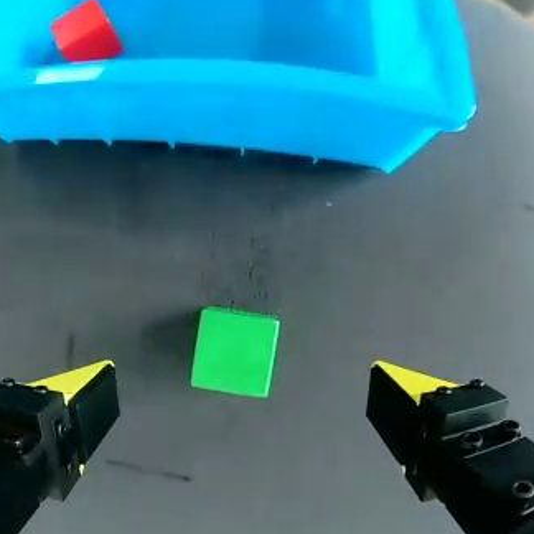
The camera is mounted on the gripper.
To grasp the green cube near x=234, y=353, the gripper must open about 0.028m.
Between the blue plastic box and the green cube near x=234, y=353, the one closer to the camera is the green cube.
